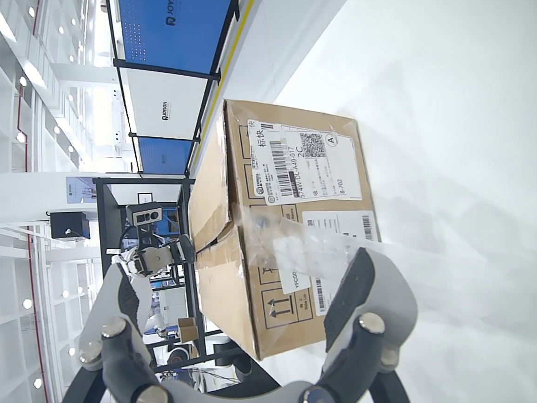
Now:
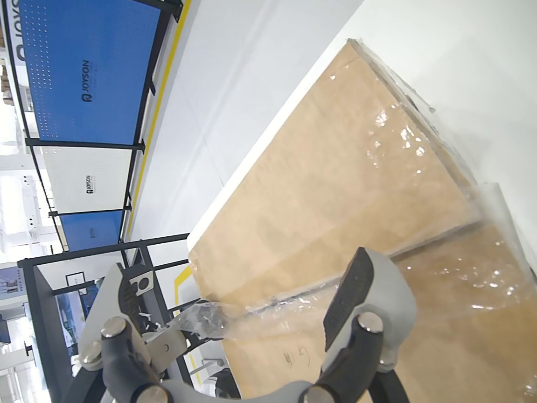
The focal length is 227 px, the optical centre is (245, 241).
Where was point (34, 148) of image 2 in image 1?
[120, 69]
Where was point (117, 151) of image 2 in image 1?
[193, 80]
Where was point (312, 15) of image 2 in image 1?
out of view
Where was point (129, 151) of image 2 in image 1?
[205, 80]
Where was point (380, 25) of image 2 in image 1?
[351, 32]
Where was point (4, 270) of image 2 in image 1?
[93, 174]
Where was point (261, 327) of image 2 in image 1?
[204, 254]
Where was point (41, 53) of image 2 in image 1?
out of view
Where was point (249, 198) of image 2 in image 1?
[204, 172]
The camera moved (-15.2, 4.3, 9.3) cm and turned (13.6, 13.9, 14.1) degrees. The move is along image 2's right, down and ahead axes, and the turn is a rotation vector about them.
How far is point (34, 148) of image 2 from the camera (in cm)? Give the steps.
In image 1: (120, 69)
Lens distortion: too large to triangulate
Depth ≈ 201.0 cm
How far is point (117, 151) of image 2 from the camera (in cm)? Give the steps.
In image 1: (193, 80)
Lens distortion: too large to triangulate
Depth ≈ 243.6 cm
